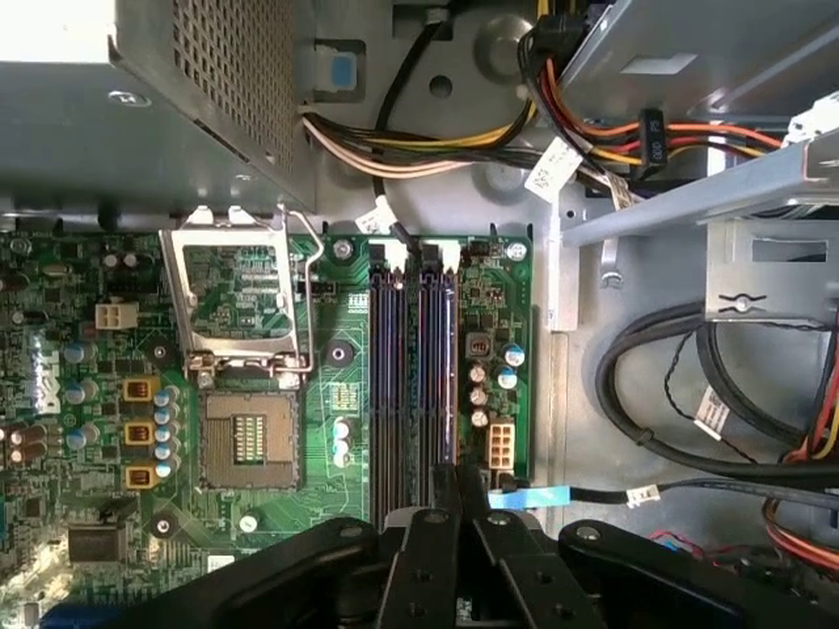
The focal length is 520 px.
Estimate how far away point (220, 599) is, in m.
0.082
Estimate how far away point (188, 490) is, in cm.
21.8
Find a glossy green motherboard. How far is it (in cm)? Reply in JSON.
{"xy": [341, 355], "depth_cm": 21.6}
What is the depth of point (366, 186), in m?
0.221
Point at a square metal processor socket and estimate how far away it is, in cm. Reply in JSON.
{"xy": [243, 439], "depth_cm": 21.7}
